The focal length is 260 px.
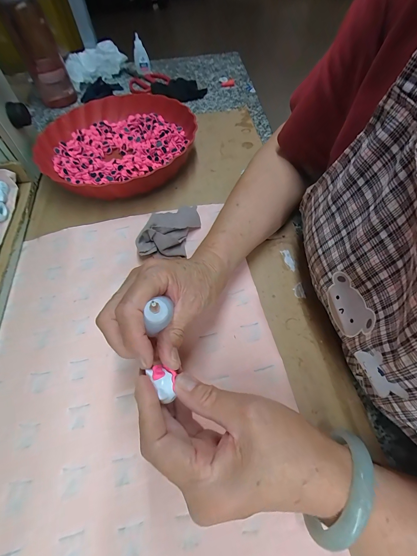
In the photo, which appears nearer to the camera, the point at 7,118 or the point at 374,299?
the point at 374,299

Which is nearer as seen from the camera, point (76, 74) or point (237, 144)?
point (237, 144)

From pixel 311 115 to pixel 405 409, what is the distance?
0.863ft

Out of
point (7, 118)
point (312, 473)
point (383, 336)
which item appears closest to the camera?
point (312, 473)

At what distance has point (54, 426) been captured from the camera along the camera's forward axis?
0.232 m

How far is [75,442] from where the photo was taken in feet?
0.735

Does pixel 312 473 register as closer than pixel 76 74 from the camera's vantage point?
Yes

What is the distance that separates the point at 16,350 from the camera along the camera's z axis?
0.273 meters

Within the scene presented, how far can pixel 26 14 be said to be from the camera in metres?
0.458

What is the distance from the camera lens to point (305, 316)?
10.93 inches

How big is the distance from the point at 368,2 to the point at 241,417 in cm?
28.5

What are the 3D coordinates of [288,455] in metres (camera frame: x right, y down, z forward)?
(0.045, 0.099, 0.144)

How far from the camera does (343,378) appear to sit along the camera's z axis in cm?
24.2

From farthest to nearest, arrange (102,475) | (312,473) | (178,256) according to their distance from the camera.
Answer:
(178,256) → (102,475) → (312,473)

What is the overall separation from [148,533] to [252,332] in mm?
178

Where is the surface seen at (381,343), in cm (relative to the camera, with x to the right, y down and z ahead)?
(11.1, 4.2, 16.6)

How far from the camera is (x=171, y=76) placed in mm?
644

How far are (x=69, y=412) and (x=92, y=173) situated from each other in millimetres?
334

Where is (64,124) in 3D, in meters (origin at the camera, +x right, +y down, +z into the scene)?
(-0.248, -0.265, 0.444)

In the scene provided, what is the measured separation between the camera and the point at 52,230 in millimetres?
358

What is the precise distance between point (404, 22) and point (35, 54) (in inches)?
25.85

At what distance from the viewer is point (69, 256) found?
13.15 inches

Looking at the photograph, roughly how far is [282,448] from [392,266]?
0.425ft
